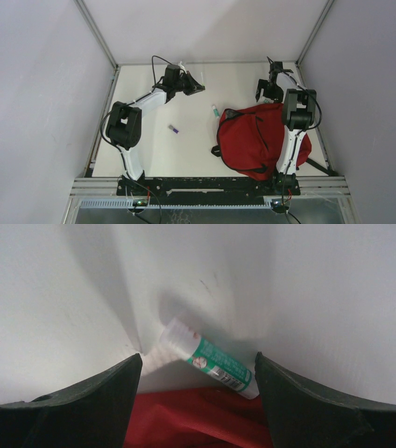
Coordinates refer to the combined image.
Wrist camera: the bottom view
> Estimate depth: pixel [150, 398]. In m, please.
Approximately 0.162 m
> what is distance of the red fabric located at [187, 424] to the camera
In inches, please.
Approximately 5.8 in
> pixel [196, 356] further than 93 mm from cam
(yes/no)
Yes
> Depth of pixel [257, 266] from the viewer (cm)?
Approximately 11.5 cm
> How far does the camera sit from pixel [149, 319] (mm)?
Approximately 140 mm
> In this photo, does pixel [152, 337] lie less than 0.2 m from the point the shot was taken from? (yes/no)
Yes
